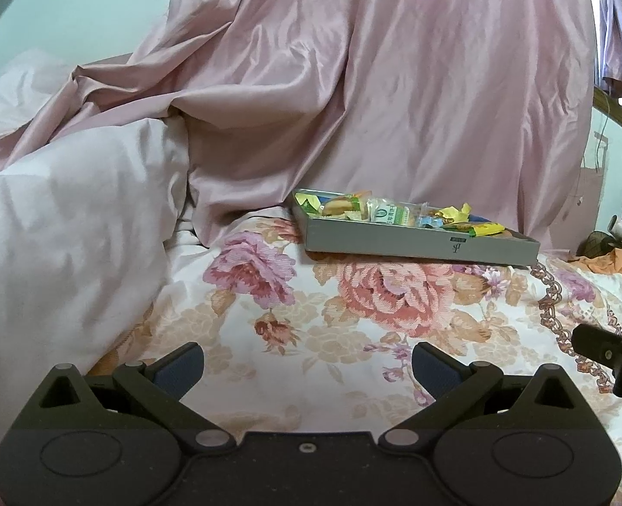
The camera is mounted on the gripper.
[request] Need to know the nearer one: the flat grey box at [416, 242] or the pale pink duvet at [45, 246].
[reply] In the comparison between the flat grey box at [416, 242] and the pale pink duvet at [45, 246], the closer to the camera is the pale pink duvet.
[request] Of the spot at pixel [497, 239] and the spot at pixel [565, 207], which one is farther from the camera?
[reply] Between the spot at pixel [565, 207] and the spot at pixel [497, 239], the greater distance from the camera belongs to the spot at pixel [565, 207].
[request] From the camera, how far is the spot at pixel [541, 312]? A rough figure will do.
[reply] From where the picture was taken, the spot at pixel [541, 312] is about 378 mm away.
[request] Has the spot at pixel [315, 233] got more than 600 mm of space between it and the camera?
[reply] no
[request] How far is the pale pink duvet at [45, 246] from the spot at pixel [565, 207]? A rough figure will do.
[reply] The straight-line distance between the pale pink duvet at [45, 246] and the spot at pixel [565, 207] is 1124 mm.
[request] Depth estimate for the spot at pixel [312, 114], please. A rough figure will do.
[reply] The spot at pixel [312, 114] has a depth from the camera of 438 mm.
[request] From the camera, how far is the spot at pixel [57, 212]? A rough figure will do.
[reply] The range from the camera to the spot at pixel [57, 212] is 158 mm.
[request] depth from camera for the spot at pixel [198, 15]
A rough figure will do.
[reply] The depth at the spot at pixel [198, 15] is 372 mm.
